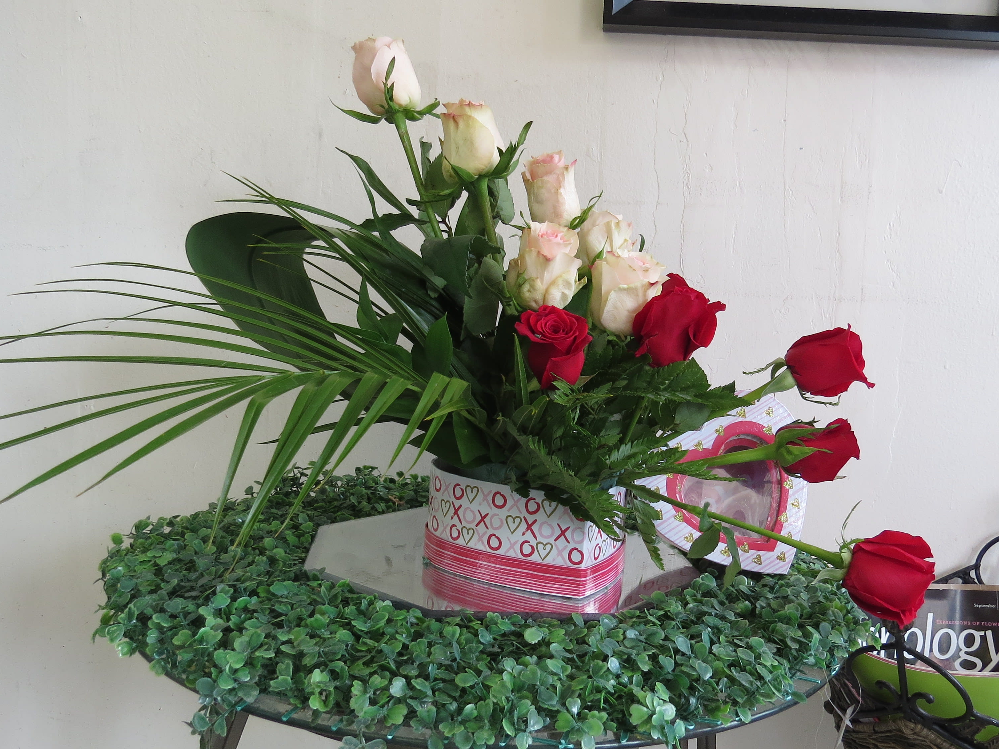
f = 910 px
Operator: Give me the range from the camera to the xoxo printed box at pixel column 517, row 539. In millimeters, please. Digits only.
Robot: 713
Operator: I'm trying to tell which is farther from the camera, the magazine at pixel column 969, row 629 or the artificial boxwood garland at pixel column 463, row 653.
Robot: magazine
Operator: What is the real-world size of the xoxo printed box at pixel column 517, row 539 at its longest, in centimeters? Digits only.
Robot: 16.0
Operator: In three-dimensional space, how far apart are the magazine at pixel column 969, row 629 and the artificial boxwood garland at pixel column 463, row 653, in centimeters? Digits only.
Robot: 62.0
